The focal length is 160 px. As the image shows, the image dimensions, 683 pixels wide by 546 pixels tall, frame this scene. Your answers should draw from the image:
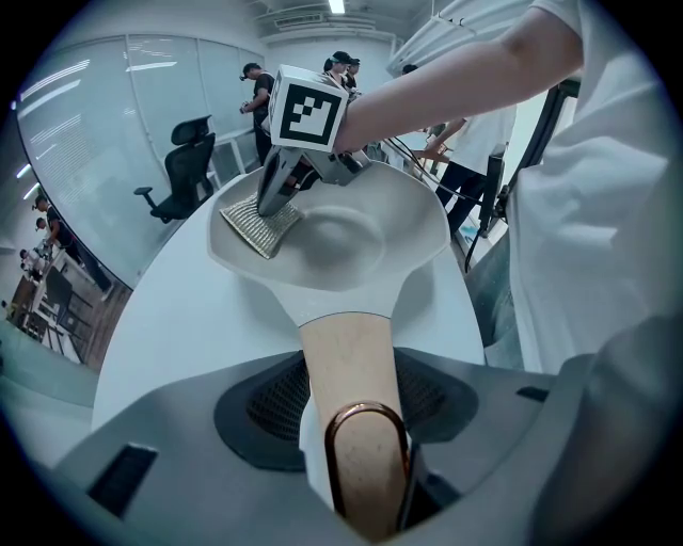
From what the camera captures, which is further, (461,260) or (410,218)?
(461,260)

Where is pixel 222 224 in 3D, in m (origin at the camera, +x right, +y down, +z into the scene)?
(-0.158, -0.059, 0.178)

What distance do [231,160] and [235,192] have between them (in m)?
2.986

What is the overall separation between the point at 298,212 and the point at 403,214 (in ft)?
0.610

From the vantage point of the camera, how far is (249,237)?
201 millimetres

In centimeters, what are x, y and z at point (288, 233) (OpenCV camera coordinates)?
(-9.1, -6.2, 25.8)

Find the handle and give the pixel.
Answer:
(344,357)

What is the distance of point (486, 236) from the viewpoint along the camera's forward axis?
1341 millimetres

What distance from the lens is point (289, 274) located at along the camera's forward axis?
0.211 meters

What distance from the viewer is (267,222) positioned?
22.5 cm

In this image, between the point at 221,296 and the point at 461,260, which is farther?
the point at 461,260

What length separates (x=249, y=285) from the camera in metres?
0.207

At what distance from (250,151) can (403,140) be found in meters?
2.927

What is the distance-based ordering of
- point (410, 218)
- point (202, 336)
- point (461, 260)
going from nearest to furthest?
point (202, 336), point (410, 218), point (461, 260)

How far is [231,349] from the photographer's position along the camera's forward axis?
15.6cm

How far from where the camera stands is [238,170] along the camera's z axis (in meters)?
2.260

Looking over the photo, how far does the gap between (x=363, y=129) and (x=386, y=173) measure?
0.407 feet

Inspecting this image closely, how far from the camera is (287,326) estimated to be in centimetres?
17.8
